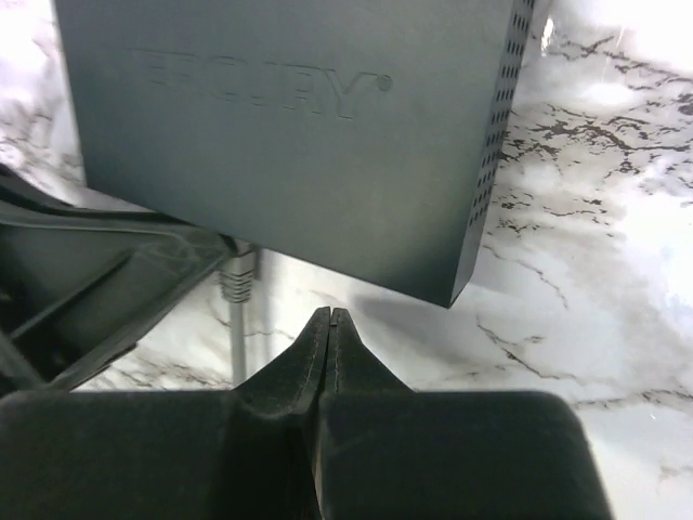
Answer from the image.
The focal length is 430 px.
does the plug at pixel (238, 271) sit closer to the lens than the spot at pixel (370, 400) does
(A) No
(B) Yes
(A) No
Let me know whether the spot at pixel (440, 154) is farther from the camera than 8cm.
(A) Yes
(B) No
(A) Yes
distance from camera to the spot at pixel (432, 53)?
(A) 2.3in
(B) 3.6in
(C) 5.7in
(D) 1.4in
(B) 3.6in
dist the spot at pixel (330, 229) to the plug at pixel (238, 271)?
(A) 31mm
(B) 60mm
(B) 60mm
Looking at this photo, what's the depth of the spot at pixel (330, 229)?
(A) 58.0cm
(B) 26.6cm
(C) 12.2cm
(C) 12.2cm
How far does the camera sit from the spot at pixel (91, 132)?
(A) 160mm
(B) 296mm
(A) 160mm
